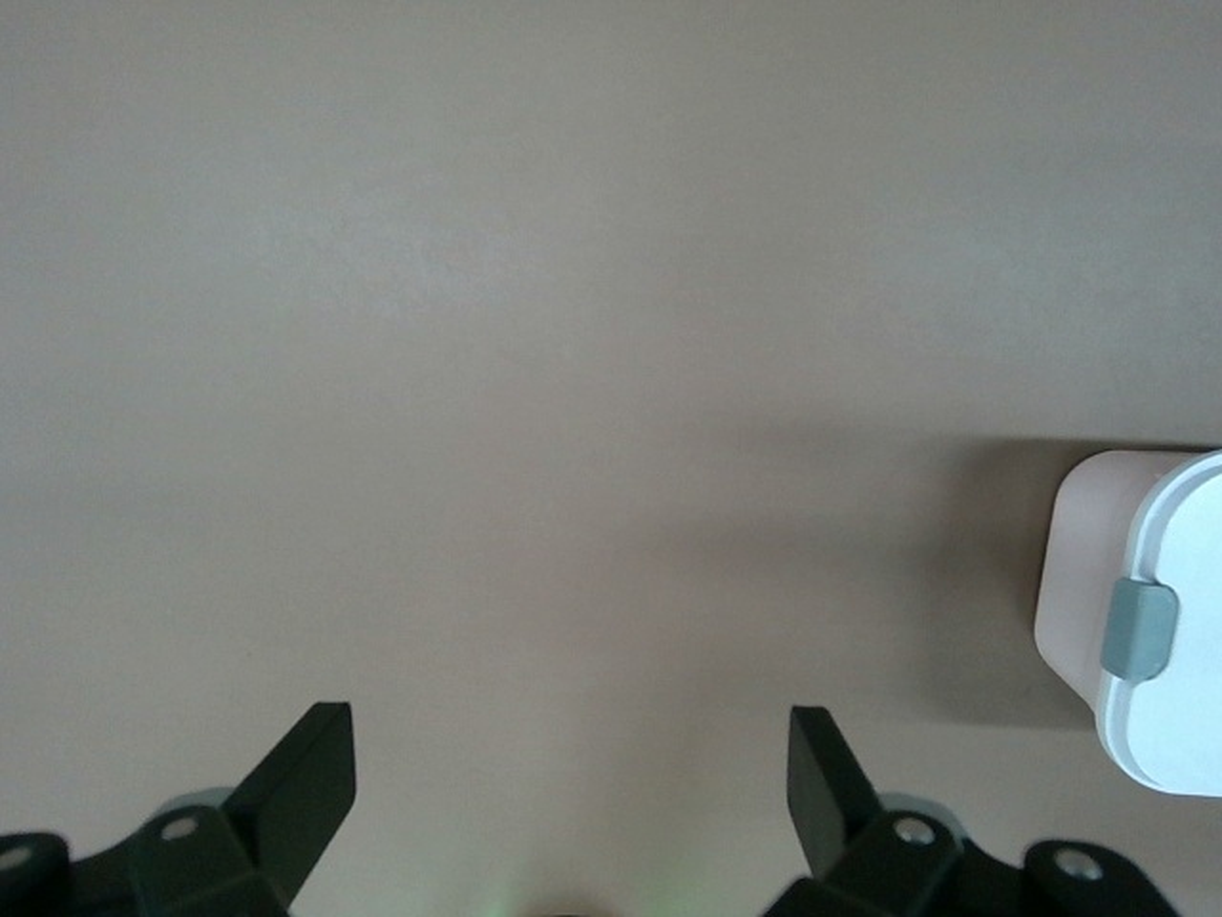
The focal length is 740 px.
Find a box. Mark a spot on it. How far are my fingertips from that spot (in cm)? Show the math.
Where the fingertips would meet: at (570, 746), depth ≈ 16.4 cm
Box: at (1081, 572), depth ≈ 54.2 cm
Ahead = object depth - fingertip depth = 54.2 - 16.4 = 37.8 cm
Right of the fingertips ≈ 35.3 cm
Down from the fingertips ≈ 1.6 cm
Distance = √(ahead² + right² + down²) = √(37.8² + 35.3² + 1.6²) = 51.7 cm
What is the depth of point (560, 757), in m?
0.662
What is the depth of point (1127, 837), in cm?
67.5
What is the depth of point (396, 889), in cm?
68.8
